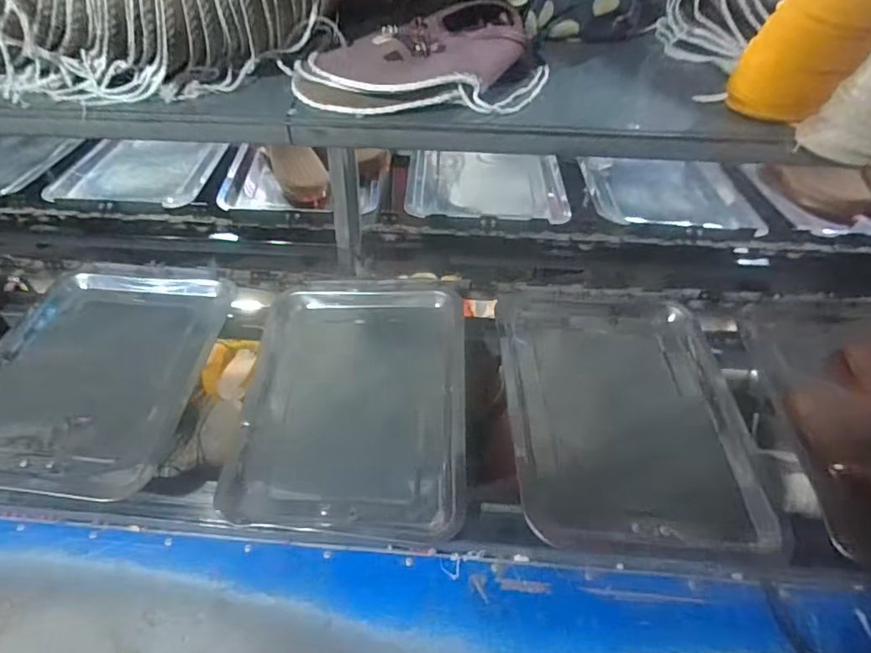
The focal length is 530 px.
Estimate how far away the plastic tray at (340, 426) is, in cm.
64.3
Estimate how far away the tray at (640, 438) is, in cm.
62.3
